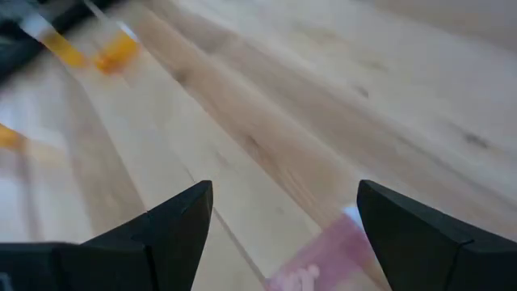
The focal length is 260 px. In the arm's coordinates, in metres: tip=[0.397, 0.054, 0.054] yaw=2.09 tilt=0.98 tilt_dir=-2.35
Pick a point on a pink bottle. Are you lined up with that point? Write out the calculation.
Pink bottle: at (324, 258)
Where the gripper would land if it went straight down: (316, 228)
Offset right in the image ≈ 0.003 m
Offset up in the image ≈ -0.018 m
Image right, in the arm's axes = (cos(yaw), sin(yaw)) = (cos(2.09), sin(2.09)) = (-0.496, 0.868)
Image up, in the arm's axes = (-sin(yaw), cos(yaw)) = (-0.868, -0.496)
Move = offset right × image right + offset up × image up = 0.003 × (-0.496, 0.868) + (-0.018) × (-0.868, -0.496) = (0.014, 0.012) m
New position = tip + move = (0.397, 0.054) + (0.014, 0.012) = (0.411, 0.066) m
Distance to move = √(0.014² + 0.012²) = 0.018 m
Lined up (within 0.02 m)? 0.018 < 0.02, so yes
